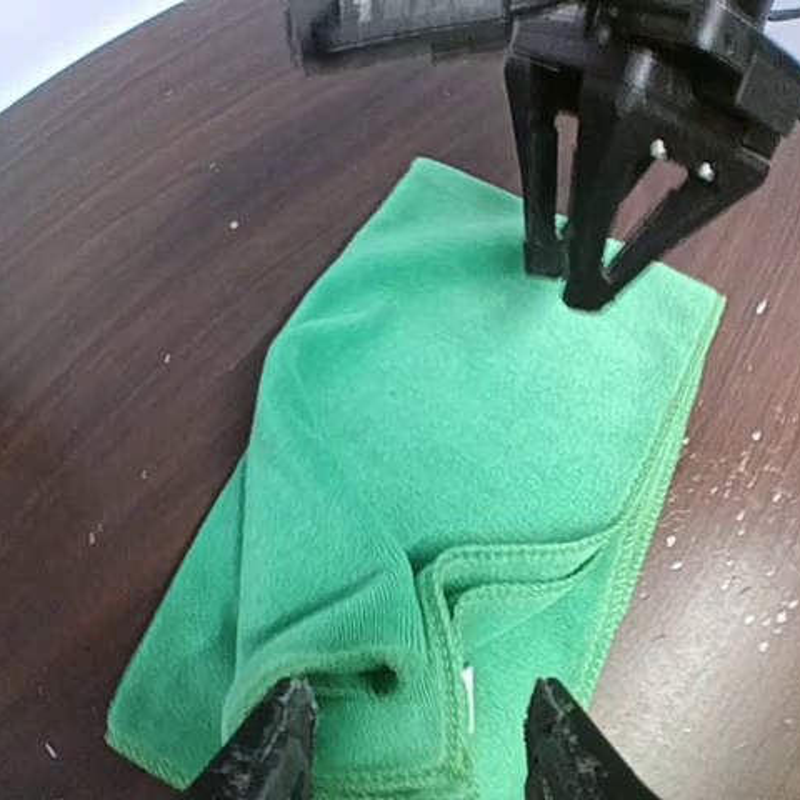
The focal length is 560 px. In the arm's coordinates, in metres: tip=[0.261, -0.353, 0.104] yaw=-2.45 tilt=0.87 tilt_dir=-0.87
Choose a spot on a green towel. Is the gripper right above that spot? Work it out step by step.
Green towel: at (435, 515)
Going straight down, the gripper lands at: (418, 693)
Gap right in the picture: about 0.005 m
Gap up in the picture: about 0.058 m
Picture right, in the arm's axes = (cos(yaw), sin(yaw)) = (cos(-2.45), sin(-2.45)) = (-0.770, -0.638)
Picture up, in the arm's axes = (-sin(yaw), cos(yaw)) = (0.638, -0.770)
Move = gap right * picture right + gap up * picture up = 0.005 * (-0.770, -0.638) + 0.058 * (0.638, -0.770) = (0.033, -0.048) m
Target = tip + move = (0.261, -0.353) + (0.033, -0.048) = (0.294, -0.401) m
Length of the move = sqrt(0.033^2 + (-0.048)^2) = 0.058 m
Lined up (within 0.02 m)? 0.058 >= 0.02, so no
